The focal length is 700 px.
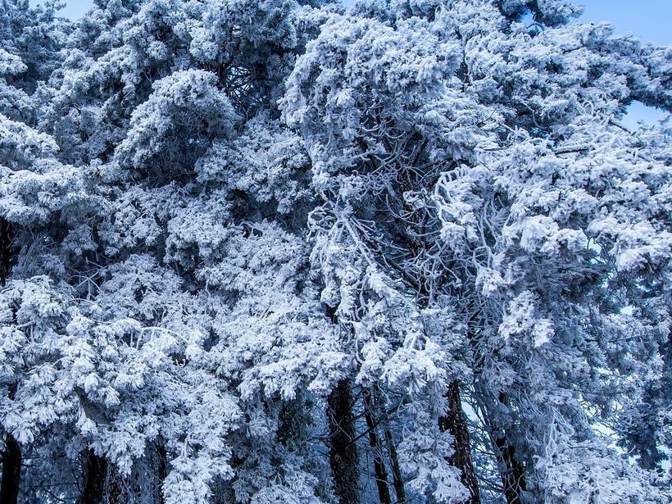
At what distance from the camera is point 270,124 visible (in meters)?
11.0

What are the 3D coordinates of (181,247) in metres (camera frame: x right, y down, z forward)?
(-2.24, -0.06, 9.78)

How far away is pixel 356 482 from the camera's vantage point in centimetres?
1062

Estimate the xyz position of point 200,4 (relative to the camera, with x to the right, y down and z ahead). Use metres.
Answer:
(-2.15, -3.70, 10.82)

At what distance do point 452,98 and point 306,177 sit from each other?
2.21m

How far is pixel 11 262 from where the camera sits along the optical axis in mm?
10232

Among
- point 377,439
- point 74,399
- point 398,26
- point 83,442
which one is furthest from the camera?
point 377,439

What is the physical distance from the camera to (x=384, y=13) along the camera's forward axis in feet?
39.2

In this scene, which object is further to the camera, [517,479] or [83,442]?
[517,479]

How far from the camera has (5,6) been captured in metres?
12.4

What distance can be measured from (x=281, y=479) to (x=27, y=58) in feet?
29.3

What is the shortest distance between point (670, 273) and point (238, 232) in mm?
5013

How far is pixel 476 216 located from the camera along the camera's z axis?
8.61 metres

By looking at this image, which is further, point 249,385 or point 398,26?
point 398,26

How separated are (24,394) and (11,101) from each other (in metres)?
4.83

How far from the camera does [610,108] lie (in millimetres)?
10193

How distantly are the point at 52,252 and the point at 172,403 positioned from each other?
3.61 meters

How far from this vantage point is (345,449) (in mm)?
10906

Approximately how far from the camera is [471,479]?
9.03m

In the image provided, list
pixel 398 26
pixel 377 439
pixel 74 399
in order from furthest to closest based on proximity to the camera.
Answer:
pixel 377 439
pixel 398 26
pixel 74 399

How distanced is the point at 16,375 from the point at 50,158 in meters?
3.04

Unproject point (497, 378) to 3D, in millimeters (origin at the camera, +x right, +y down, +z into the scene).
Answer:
(1823, 1593, 9359)

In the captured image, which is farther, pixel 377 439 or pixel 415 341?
pixel 377 439
